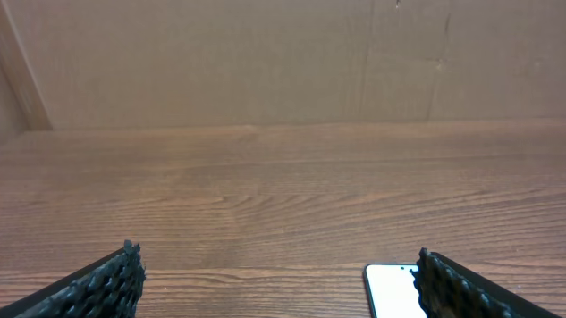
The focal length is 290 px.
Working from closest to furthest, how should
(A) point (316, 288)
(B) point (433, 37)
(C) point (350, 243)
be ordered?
1. (A) point (316, 288)
2. (C) point (350, 243)
3. (B) point (433, 37)

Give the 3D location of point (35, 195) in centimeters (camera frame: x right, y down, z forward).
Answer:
(-36.3, 5.3, 42.0)

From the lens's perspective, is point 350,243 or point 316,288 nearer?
point 316,288

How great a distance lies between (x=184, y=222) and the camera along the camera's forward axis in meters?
0.360

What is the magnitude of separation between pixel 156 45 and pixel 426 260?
0.594 metres

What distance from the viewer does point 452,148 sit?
0.508 metres

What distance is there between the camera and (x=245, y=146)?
1.758 feet

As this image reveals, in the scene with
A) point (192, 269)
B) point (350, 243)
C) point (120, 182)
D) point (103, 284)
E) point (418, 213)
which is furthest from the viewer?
point (120, 182)

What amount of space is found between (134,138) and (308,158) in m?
0.355

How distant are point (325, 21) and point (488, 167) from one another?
1.212 feet

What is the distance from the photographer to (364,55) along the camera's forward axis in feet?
1.835

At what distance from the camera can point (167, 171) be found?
1.523ft

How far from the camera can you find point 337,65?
0.568 meters

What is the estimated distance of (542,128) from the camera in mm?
568

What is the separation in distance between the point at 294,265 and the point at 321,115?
38.1 cm

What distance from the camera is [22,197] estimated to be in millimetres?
414

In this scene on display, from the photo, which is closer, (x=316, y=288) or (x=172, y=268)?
(x=316, y=288)

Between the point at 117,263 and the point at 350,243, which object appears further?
the point at 350,243

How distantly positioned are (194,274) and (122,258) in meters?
0.230

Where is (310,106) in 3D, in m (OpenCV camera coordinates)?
(0.057, -0.109, 0.607)

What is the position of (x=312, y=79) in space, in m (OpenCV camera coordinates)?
(0.058, -0.159, 0.580)

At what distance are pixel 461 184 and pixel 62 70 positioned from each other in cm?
74.4

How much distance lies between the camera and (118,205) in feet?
1.286
